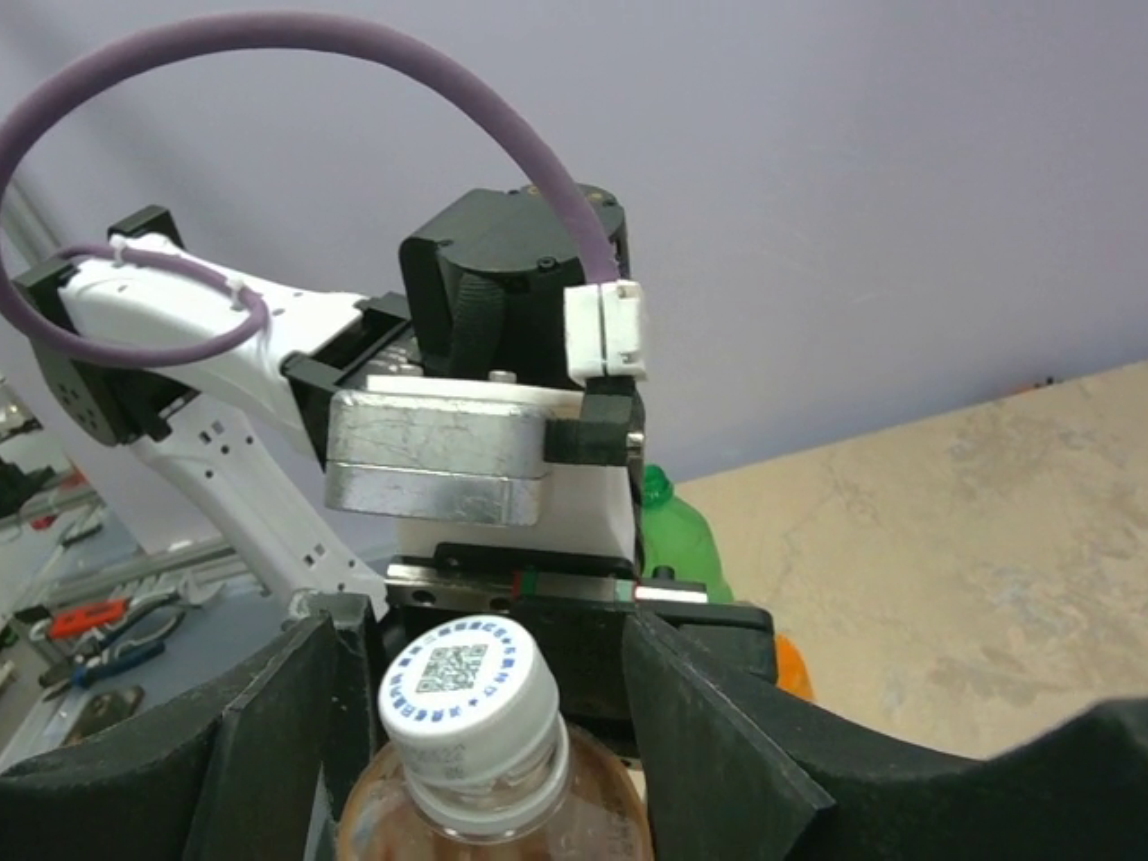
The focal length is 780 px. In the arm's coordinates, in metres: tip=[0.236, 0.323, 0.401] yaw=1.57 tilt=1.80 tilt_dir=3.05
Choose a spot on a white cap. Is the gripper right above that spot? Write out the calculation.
White cap: at (469, 704)
Going straight down, the gripper lands at: (478, 631)
Offset right in the image ≈ 0.000 m
Offset up in the image ≈ -0.021 m
Image right, in the arm's axes = (cos(yaw), sin(yaw)) = (cos(1.57), sin(1.57)) = (0.001, 1.000)
Image up, in the arm's axes = (-sin(yaw), cos(yaw)) = (-1.000, 0.001)
Move = offset right × image right + offset up × image up = 0.000 × (0.001, 1.000) + (-0.021) × (-1.000, 0.001) = (0.021, 0.000) m
Target = tip + move = (0.236, 0.323) + (0.021, 0.000) = (0.257, 0.323) m
Distance to move = √(0.021² + 0.000²) = 0.021 m
Lined up (within 0.02 m)? 0.021 ≥ 0.02, so no
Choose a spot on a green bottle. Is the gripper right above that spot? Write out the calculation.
Green bottle: at (675, 530)
Going straight down, the gripper lands at: (478, 631)
Offset right in the image ≈ 0.050 m
Offset up in the image ≈ 0.337 m
Image right, in the arm's axes = (cos(yaw), sin(yaw)) = (cos(1.57), sin(1.57)) = (0.001, 1.000)
Image up, in the arm's axes = (-sin(yaw), cos(yaw)) = (-1.000, 0.001)
Move = offset right × image right + offset up × image up = 0.050 × (0.001, 1.000) + 0.337 × (-1.000, 0.001) = (-0.337, 0.050) m
Target = tip + move = (0.236, 0.323) + (-0.337, 0.050) = (-0.101, 0.373) m
Distance to move = √((-0.337)² + 0.050²) = 0.341 m
Lined up (within 0.02 m)? 0.341 ≥ 0.02, so no
